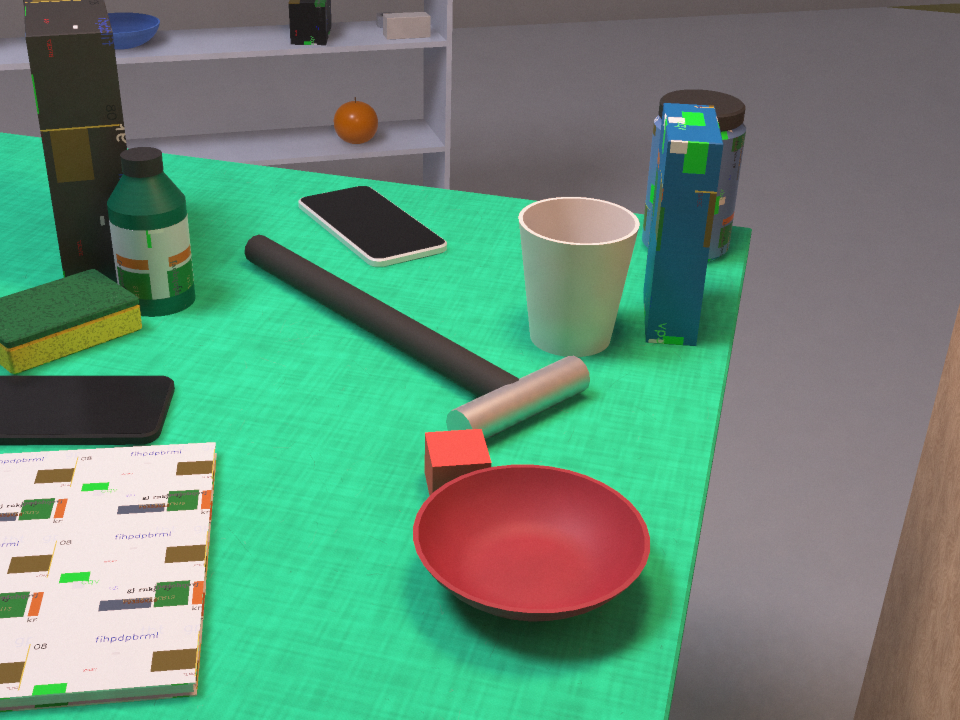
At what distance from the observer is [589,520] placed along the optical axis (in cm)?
70.0

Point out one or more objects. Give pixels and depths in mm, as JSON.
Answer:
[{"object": "phone", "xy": [372, 226], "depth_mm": 1070}, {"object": "sponge", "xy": [64, 319], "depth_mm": 864}]

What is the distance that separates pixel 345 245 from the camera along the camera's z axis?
1.049 m

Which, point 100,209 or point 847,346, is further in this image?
point 847,346

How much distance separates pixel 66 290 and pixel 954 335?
2.543ft

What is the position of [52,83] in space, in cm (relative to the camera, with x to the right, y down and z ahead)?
(-31.2, -20.2, 87.8)

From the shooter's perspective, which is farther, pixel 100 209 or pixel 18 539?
pixel 100 209

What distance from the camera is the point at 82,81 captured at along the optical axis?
884 millimetres

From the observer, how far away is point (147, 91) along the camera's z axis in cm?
378.1

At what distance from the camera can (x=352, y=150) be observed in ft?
7.290

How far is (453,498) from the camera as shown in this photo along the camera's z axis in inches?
27.50

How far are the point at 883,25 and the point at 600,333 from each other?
436.3 cm

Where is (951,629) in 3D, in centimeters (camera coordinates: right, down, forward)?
(36.0, 20.6, 92.0)

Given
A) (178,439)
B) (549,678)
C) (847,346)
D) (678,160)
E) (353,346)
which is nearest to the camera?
(549,678)

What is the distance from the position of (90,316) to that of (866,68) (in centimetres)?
387.1

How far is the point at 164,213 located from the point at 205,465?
0.238 meters

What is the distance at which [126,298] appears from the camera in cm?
89.5

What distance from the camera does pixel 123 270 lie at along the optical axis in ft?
3.004
